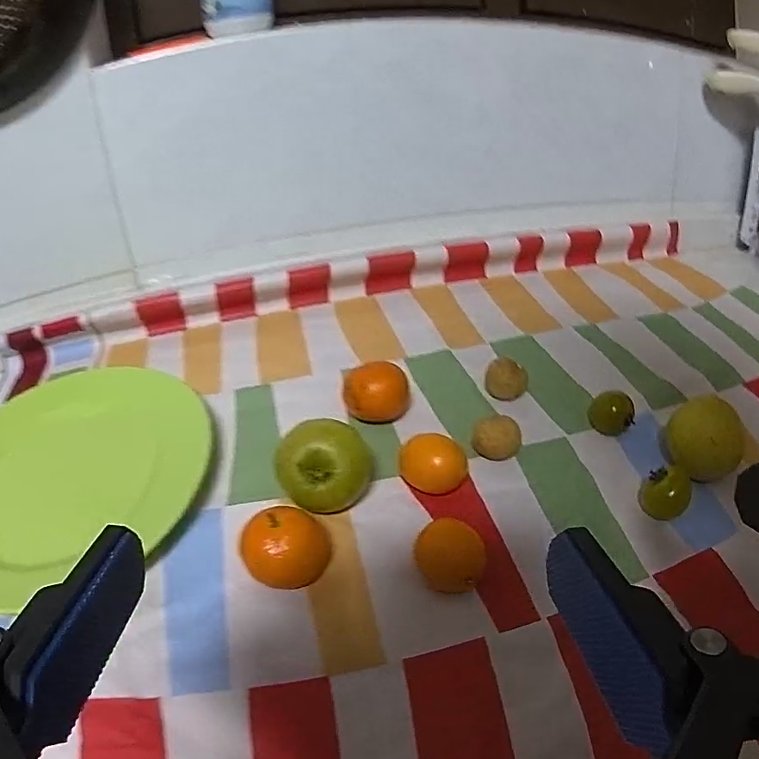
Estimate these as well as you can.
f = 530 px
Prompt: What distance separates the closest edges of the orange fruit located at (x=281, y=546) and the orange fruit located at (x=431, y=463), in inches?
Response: 2.2

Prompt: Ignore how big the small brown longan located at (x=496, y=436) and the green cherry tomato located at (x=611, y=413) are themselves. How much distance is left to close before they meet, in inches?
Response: 2.0

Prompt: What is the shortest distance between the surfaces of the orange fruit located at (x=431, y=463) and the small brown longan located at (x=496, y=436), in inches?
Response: 0.9

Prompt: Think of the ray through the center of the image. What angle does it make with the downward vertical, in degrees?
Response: 55

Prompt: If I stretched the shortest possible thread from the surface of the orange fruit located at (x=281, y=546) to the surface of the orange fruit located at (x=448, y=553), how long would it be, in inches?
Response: 1.5

